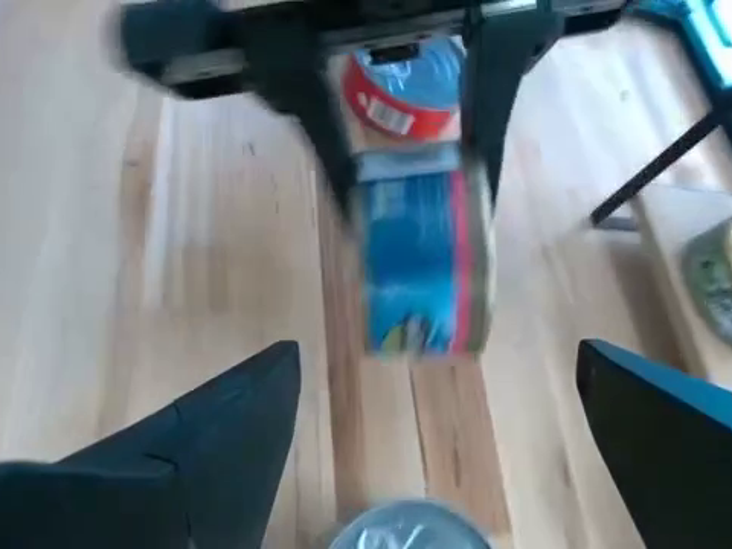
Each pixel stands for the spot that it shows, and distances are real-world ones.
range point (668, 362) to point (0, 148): 16 inches
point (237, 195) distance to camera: 11 inches
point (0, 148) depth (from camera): 10 inches
